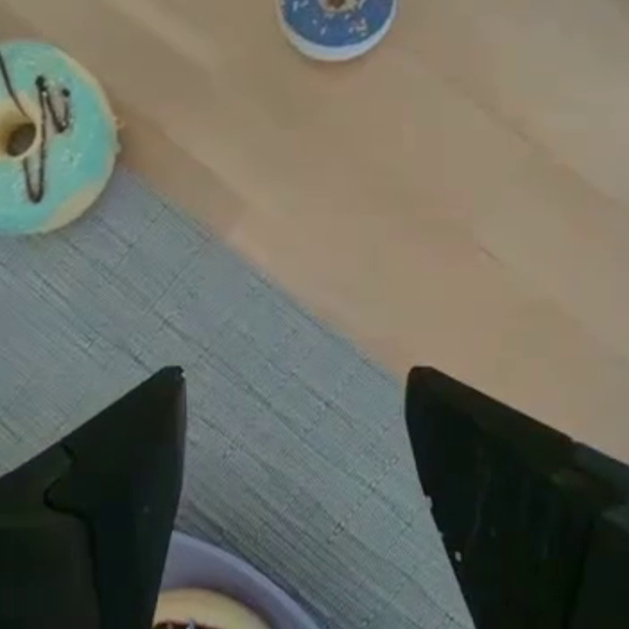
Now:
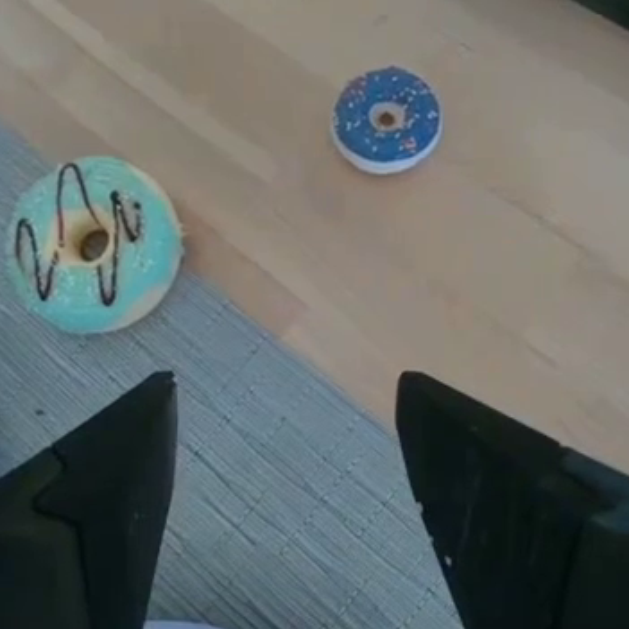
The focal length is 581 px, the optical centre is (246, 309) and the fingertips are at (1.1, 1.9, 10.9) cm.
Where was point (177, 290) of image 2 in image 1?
[112, 188]
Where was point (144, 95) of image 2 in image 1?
out of view
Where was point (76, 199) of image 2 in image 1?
out of view
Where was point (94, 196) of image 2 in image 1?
[17, 82]
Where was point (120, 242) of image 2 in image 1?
[48, 134]
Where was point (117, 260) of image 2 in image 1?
[44, 153]
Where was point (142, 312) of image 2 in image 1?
[75, 212]
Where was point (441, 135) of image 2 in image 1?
[394, 18]
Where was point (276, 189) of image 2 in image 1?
[217, 76]
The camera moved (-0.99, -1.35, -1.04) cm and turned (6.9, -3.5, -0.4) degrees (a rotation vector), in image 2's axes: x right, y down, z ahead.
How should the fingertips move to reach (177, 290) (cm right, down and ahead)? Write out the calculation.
Match in image 1: (112, 188)
Lens distortion: small
Without the rotation = (112, 188) rotated by (-6.9, 3.5, 0.4) degrees = (152, 260)
Disparity in y = 260 − 290 = -30 px
Pixels from centre = 260 − 309 = -49 px
Depth = (focal length × move down − pixels from centre × move ahead) / disparity = (581 × (-1.35) − (-49) × (-1.04)) / (-30) = (-784.35 − 50.96) / (-30) = -835.31 / (-30) = 27.8 cm
Right of the camera = (x − centre x) × depth / focal length = (177 − 246) × 27.8 / 581 = -3.3 cm
Down from the camera = (y − centre y) × depth / focal length = (290 − 309) × 27.8 / 581 = -0.9 cm
From the fingertips = (right, down, depth) − fingertips = (-3.3, -0.9, 27.8) − (1.1, 1.9, 10.9) = (-4.4, -2.8, 16.9) cm
If I closed now, would that point be between the fingertips? no
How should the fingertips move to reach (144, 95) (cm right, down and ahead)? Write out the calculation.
Match in image 1: out of view, so can't triangulate
Estimated depth ≈ 30.1 cm
Right of the camera = (x − centre x) × depth / focal length = (144 − 246) × 30.1 / 581 = -5.3 cm
Down from the camera = (y − centre y) × depth / focal length = (95 − 309) × 30.1 / 581 = -11.1 cm
From the fingertips = (right, down, depth) − fingertips = (-5.3, -11.1, 30.1) − (1.1, 1.9, 10.9) = (-6.4, -13.0, 19.2) cm
If I closed now, would that point be between the fingertips? no
